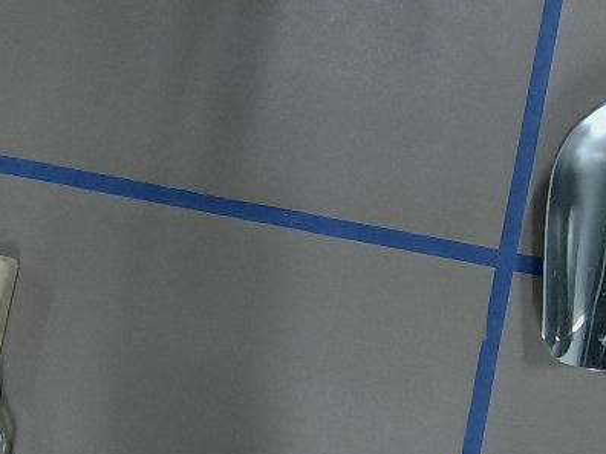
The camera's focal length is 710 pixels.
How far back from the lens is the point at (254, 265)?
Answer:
0.387 meters
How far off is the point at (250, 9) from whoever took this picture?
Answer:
0.394 meters
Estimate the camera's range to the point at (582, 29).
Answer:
0.390 meters
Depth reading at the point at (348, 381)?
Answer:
0.382 meters
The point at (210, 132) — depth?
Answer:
0.391 meters
